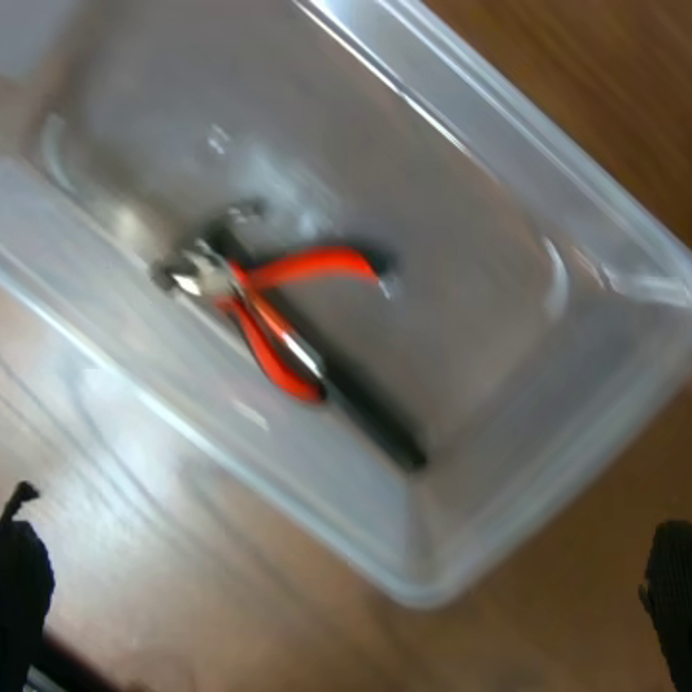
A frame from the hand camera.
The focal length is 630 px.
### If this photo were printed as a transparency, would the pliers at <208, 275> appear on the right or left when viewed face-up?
left

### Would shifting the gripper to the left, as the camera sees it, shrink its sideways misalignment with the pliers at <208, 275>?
yes

